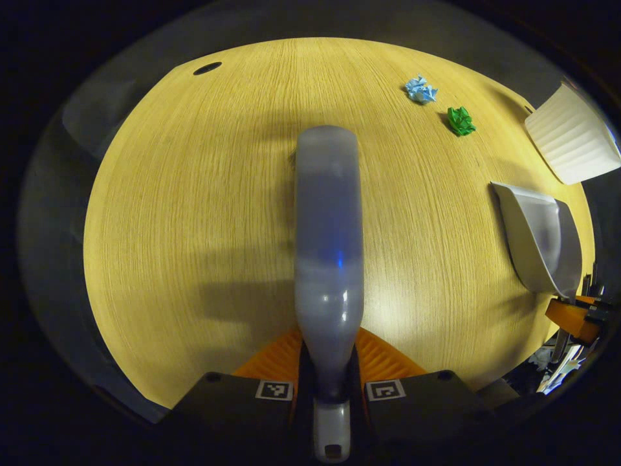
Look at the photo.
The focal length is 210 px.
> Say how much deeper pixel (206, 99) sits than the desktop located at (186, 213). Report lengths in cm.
by 3.3 cm
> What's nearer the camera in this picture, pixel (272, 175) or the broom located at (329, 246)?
the broom located at (329, 246)
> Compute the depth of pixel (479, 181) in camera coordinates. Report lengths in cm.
Approximately 17.5 cm.
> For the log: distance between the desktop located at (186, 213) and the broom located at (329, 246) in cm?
Looks like 14.4 cm.
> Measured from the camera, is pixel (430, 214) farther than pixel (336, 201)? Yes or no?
Yes
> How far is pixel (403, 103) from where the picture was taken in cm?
19.6 cm, roughly.
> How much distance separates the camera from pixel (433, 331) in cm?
14.6 cm.
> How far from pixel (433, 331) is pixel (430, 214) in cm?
The distance is about 12.5 cm.
